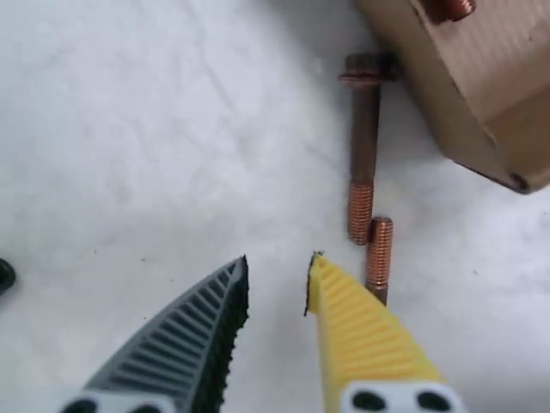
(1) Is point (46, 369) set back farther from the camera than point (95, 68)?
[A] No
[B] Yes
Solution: B
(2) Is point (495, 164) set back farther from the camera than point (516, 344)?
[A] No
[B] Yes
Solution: A
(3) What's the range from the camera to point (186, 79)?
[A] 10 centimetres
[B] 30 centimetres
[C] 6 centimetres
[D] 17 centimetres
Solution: D
